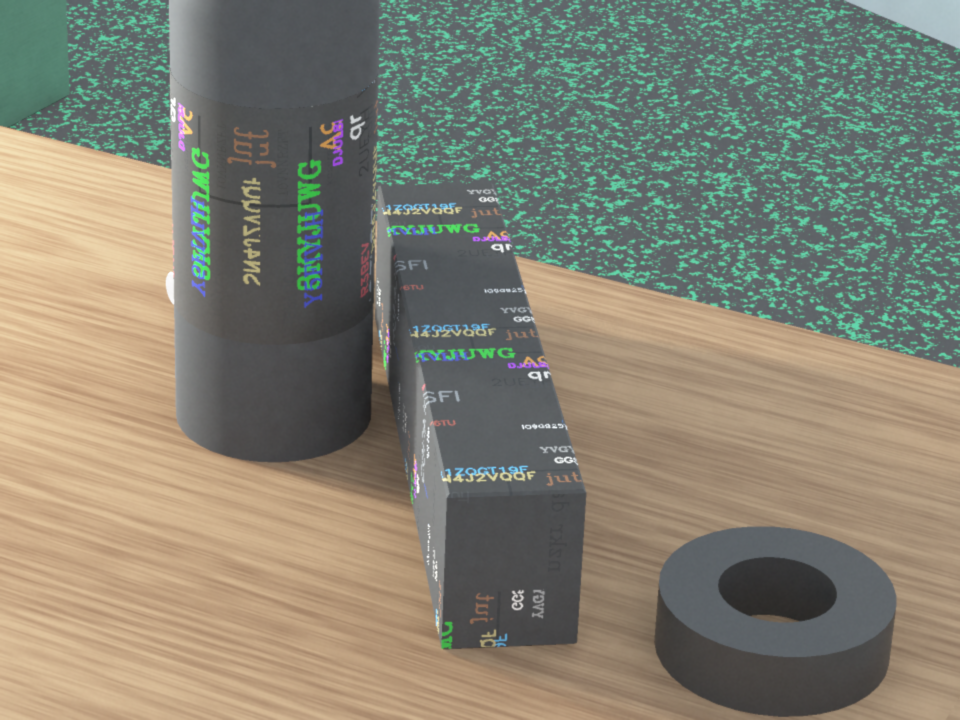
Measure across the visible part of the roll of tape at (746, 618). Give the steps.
Physical size ≈ 6.2 cm
Opposite edges: (657, 609), (892, 633)
Size in pixels = √((892 - 657)² + (633 - 609)²) = 236 px
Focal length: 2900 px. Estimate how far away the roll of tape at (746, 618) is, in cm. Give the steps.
Distance from the camera = focal length · physical size / size in pixels = 2900 · 6.2 / 236 = 76.2 cm
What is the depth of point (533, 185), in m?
4.03
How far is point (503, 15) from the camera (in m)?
4.58
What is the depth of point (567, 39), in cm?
450.1
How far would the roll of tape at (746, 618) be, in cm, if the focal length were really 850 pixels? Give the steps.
Distance from the camera = focal length · physical size / size in pixels = 850 · 6.2 / 236 = 22.3 cm
